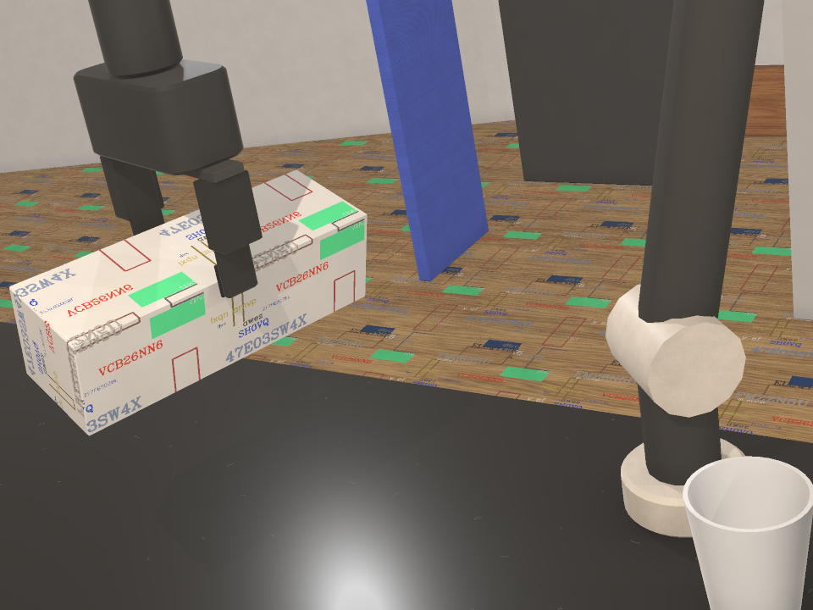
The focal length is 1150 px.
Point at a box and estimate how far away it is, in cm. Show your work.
Position in the image: (174, 308)
Endpoints: (26, 370), (366, 231)
Apparent span = √((366 − 26)² + (370 − 231)²) = 367 px
True span ≈ 22.7 cm
Distance = focal length × true span ÷ apparent span = 1150 × 22.7 ÷ 367 = 71.1 cm
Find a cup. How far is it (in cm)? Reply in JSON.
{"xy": [750, 553], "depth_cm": 69.2}
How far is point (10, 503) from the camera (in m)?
1.050
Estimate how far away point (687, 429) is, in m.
0.815
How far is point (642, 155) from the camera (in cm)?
343.0
